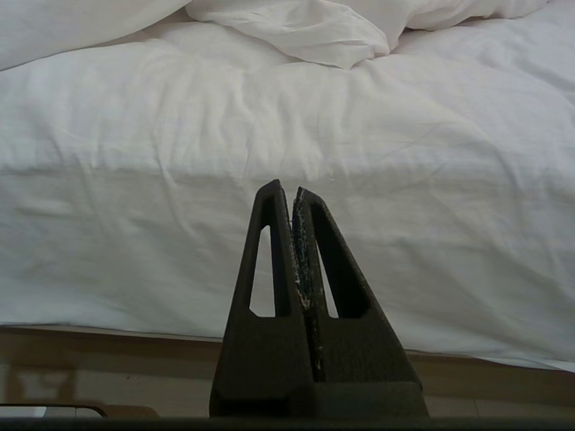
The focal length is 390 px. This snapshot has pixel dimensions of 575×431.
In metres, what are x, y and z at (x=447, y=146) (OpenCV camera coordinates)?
(0.126, -0.055, 0.314)

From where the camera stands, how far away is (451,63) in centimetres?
38.8

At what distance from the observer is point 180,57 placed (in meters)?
0.40

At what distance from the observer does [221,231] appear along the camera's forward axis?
1.132ft

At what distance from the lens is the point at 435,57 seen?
15.73 inches

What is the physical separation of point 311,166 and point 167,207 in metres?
0.13

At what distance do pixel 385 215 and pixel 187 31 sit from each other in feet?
1.05

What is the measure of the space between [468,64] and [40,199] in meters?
0.43

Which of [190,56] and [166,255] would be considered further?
[190,56]

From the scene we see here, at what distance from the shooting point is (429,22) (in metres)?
0.45

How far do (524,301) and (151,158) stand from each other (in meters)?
0.36

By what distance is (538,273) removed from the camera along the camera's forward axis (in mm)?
343

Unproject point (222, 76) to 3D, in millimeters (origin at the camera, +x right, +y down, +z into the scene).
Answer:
(-63, -135, 372)

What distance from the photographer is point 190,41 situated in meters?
0.43

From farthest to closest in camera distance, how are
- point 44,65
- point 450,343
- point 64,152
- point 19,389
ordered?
1. point 19,389
2. point 450,343
3. point 44,65
4. point 64,152

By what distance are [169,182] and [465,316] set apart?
0.31 m

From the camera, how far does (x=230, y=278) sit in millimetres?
378

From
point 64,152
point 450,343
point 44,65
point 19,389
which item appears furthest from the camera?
point 19,389

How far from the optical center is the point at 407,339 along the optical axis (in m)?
0.41

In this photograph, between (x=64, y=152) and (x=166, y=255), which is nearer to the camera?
(x=64, y=152)

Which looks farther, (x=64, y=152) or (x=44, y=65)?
(x=44, y=65)

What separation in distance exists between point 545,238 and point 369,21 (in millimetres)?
253

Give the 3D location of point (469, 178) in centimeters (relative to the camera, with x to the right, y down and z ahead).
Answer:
(14.3, -3.0, 31.5)
